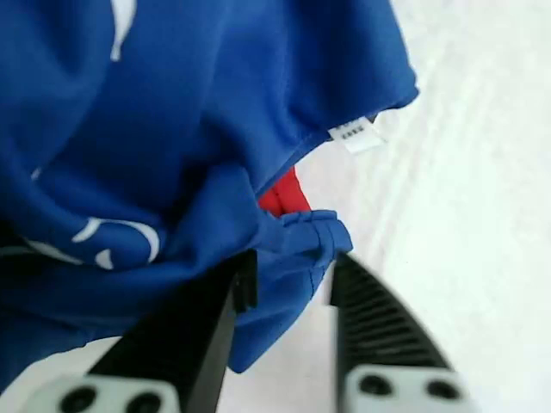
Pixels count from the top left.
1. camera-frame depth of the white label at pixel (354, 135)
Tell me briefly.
Somewhere near 0.119 m.
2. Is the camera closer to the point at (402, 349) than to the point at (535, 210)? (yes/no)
yes
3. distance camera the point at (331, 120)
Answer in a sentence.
I'd say 0.112 m.
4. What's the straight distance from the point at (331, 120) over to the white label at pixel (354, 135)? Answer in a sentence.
It comes to 0.011 m.
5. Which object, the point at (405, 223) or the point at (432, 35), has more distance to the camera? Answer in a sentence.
The point at (405, 223) lies farther out.
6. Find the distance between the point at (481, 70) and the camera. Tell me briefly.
Roughly 0.147 m from the viewpoint.
